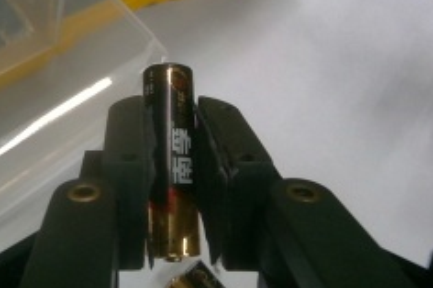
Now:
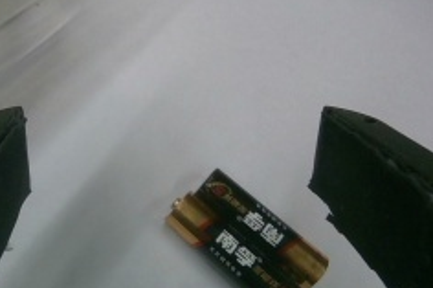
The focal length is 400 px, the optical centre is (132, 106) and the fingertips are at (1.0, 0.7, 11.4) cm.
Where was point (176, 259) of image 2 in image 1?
out of view
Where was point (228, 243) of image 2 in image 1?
out of view
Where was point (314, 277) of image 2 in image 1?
out of view
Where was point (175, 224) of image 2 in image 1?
out of view
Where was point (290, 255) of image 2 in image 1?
out of view
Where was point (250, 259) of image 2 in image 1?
out of view
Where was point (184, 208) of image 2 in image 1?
[177, 284]
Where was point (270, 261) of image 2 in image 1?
out of view
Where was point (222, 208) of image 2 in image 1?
[200, 287]
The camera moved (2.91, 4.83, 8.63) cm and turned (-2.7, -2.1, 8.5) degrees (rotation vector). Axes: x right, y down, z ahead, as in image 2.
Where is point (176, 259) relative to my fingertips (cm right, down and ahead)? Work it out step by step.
In image 1: out of view, so can't triangulate
Depth ≈ 14.2 cm
Right of the camera = (x - centre x) * depth / focal length = (176 - 132) * 14.2 / 400 = 1.6 cm
Down from the camera = (y - centre y) * depth / focal length = (259 - 106) * 14.2 / 400 = 5.4 cm
Offset = (right, down, depth) - fingertips = (1.6, 5.4, 14.2) - (1.0, 0.7, 11.4) = (0.6, 4.7, 2.8) cm
Would the fingertips close on that exact spot? no
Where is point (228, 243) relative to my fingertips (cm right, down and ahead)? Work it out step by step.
In image 1: out of view, so can't triangulate
Depth ≈ 13.5 cm
Right of the camera = (x - centre x) * depth / focal length = (228 - 132) * 13.5 / 400 = 3.2 cm
Down from the camera = (y - centre y) * depth / focal length = (243 - 106) * 13.5 / 400 = 4.6 cm
Offset = (right, down, depth) - fingertips = (3.2, 4.6, 13.5) - (1.0, 0.7, 11.4) = (2.2, 3.9, 2.1) cm
Would the fingertips close on that exact spot? no
